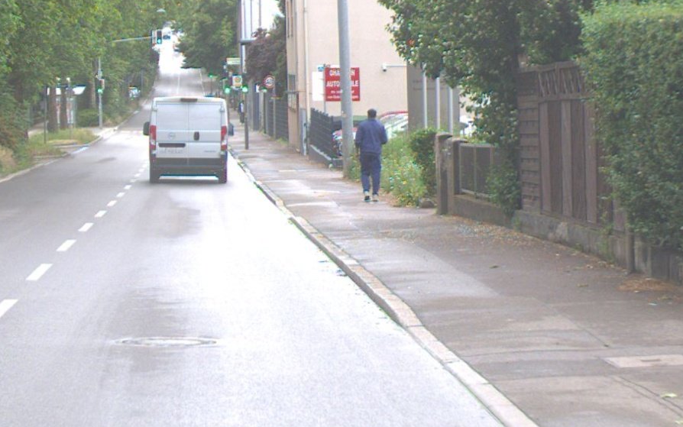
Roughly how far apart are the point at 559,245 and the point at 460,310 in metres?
8.57

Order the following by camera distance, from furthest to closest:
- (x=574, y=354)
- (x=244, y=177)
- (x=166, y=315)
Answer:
(x=244, y=177), (x=166, y=315), (x=574, y=354)

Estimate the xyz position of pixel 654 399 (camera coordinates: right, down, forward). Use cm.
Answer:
(174, 103, 1470)

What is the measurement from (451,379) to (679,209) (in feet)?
22.4

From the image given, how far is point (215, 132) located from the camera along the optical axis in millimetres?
66911

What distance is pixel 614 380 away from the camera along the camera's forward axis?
1573cm

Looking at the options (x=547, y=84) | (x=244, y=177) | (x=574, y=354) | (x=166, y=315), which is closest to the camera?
(x=574, y=354)

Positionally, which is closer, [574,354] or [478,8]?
[574,354]

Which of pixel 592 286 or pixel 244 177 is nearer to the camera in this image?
pixel 592 286

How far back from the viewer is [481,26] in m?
33.5

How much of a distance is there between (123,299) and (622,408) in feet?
32.3

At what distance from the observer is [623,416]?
13.8 m

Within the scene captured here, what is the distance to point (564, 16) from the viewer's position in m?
32.0

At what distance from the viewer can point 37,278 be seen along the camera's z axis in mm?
25846

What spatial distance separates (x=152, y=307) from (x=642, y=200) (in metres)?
4.49

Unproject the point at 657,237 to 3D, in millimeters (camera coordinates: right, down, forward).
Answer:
(2894, 217, 24132)

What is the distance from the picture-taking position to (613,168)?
2765 centimetres

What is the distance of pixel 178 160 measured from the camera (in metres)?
66.6

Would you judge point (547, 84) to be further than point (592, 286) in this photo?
Yes

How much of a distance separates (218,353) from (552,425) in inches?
177

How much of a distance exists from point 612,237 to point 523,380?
11311 mm

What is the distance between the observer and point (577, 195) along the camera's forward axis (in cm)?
3038

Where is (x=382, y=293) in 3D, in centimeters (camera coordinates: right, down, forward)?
(38, 74, 2435)
